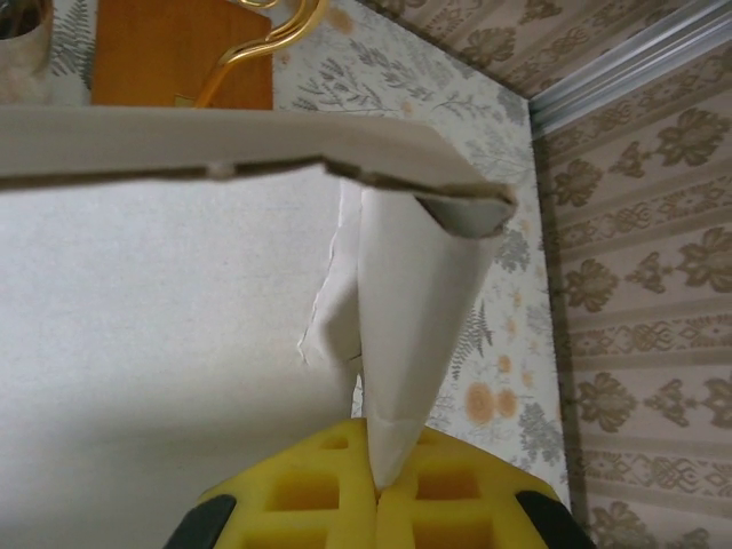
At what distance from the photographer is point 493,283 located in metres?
0.484

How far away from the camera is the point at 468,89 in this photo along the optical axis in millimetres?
533

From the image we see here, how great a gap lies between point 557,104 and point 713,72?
0.574 feet

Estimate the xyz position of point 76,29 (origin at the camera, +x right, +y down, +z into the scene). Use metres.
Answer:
(-0.193, -0.161, 0.290)

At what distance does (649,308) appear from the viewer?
49.5 cm

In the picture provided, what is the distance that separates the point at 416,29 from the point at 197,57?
0.293m

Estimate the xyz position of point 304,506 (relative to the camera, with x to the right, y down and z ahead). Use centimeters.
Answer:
(-1.0, 3.8, 7.2)

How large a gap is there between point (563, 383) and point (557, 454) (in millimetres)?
108

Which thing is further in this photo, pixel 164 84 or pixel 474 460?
pixel 164 84

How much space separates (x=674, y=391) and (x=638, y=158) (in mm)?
270

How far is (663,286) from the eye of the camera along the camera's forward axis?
48.5 cm

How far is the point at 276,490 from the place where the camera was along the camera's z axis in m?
0.068

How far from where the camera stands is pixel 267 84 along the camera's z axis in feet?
1.135

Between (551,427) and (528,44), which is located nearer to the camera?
(551,427)

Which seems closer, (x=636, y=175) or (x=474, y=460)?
(x=474, y=460)

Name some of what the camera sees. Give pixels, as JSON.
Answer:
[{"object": "folded-over panel", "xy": [229, 143]}]

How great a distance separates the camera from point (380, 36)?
0.462 meters

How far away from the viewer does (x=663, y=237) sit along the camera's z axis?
1.617 ft
